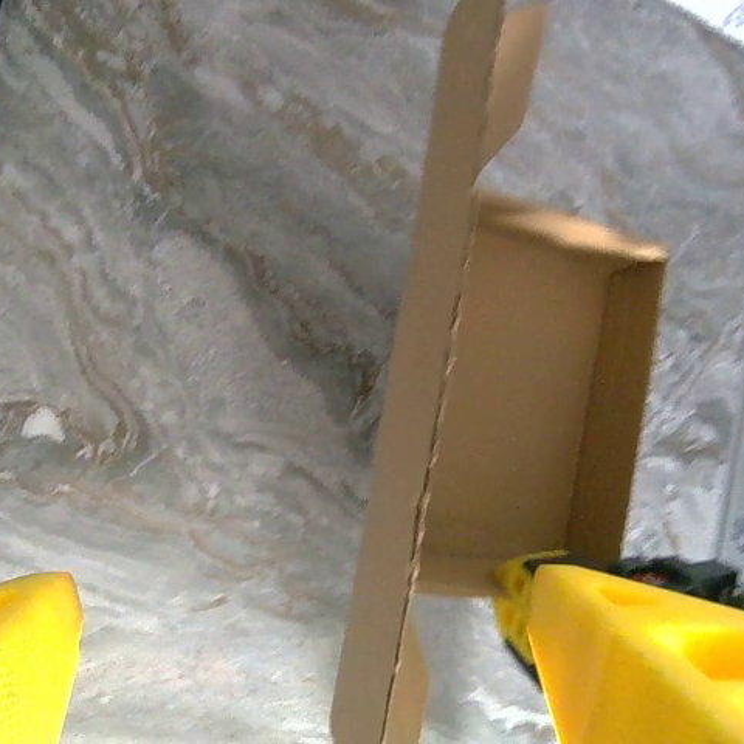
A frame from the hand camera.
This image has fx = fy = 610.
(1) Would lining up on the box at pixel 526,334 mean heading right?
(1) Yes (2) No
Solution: 1
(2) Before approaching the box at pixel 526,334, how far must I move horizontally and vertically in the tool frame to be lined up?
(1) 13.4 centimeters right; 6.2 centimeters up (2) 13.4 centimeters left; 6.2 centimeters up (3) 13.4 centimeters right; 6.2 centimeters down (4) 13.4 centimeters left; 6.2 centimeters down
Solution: 3
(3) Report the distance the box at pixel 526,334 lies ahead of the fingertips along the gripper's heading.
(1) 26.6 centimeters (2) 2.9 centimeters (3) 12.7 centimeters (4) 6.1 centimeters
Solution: 1
